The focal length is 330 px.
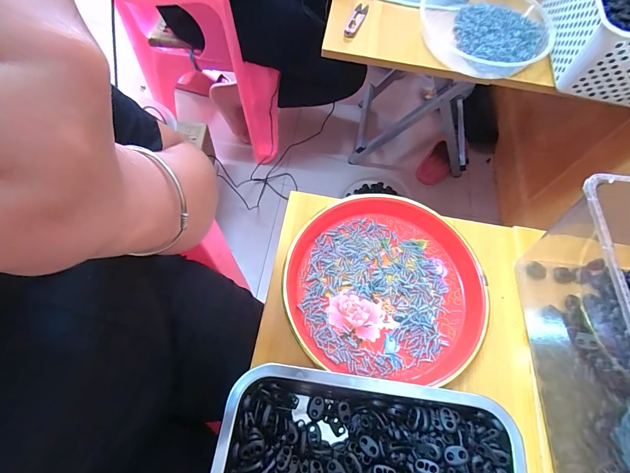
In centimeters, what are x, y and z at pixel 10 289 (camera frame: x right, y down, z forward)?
(-31.3, 5.4, 33.6)

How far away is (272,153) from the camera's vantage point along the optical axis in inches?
42.27

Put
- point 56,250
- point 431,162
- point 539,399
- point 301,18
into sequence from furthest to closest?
1. point 431,162
2. point 301,18
3. point 539,399
4. point 56,250

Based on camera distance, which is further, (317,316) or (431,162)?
(431,162)

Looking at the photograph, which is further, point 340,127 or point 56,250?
point 340,127

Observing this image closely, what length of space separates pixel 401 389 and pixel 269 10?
88.3 centimetres

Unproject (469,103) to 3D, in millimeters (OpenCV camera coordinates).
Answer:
(622, -535, 1312)

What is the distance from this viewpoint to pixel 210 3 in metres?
0.663

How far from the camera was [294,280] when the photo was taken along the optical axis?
37.8cm

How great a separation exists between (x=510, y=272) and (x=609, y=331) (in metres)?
0.111

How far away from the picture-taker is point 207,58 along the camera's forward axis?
2.709 ft

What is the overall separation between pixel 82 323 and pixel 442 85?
2.920 feet

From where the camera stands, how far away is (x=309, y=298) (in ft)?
1.204

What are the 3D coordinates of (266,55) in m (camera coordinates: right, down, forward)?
(-0.124, -0.460, 0.830)

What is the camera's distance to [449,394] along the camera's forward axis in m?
0.306

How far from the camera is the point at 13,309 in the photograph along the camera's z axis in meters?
0.336

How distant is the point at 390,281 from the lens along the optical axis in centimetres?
38.4

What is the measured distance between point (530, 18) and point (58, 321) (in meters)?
0.919

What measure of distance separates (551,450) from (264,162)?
39.15 inches

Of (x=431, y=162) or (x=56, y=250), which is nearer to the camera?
(x=56, y=250)

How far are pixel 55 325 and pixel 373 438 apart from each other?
35.4 centimetres

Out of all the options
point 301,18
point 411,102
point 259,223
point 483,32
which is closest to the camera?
point 483,32

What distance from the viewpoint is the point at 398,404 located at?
12.28 inches
